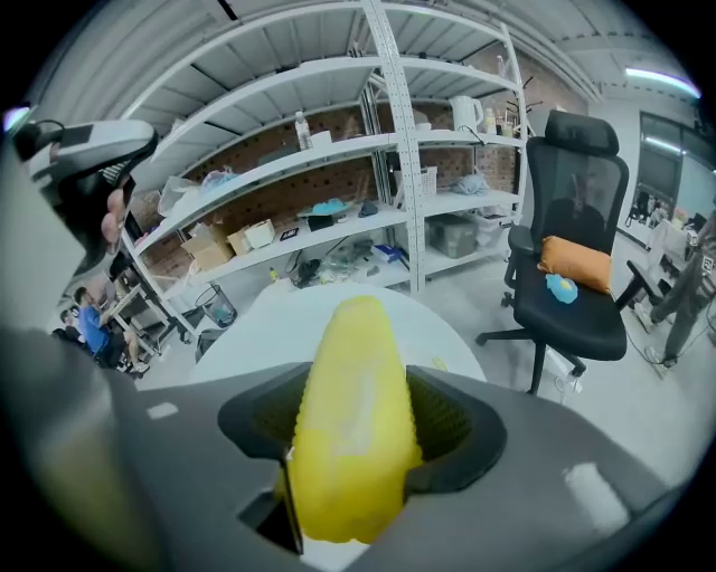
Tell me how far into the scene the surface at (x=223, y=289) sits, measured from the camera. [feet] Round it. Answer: approximately 5 feet
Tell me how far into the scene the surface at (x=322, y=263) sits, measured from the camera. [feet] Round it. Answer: approximately 4 feet
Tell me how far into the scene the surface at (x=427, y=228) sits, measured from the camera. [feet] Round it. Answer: approximately 4 feet
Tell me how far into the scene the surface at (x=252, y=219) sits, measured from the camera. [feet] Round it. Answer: approximately 4 feet
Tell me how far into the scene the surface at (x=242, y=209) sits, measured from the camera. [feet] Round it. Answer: approximately 4 feet
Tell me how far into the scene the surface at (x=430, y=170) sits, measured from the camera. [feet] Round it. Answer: approximately 3 feet
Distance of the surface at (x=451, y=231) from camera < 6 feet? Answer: yes
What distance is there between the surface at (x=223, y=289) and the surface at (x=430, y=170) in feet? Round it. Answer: approximately 7 feet
